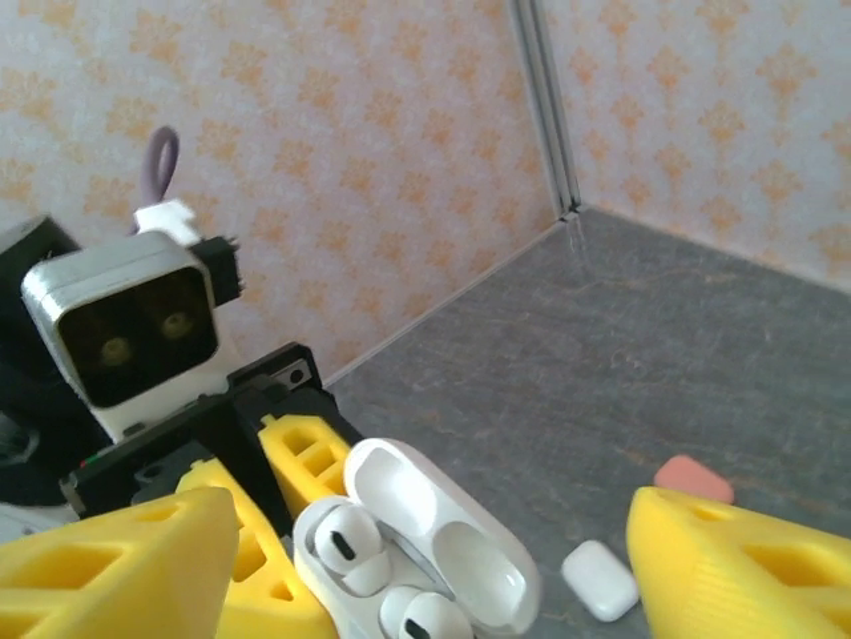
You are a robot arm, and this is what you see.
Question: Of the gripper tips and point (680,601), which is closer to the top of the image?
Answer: The gripper tips

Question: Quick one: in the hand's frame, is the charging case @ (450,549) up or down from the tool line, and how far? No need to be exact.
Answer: Down: 0.03 m

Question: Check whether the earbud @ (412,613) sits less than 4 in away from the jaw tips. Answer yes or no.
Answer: Yes

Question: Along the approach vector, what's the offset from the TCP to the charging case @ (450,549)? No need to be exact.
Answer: Approx. 0.02 m

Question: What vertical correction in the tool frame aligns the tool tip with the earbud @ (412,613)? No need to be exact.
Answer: Down: 0.04 m

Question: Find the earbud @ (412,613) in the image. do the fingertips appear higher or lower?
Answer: Higher

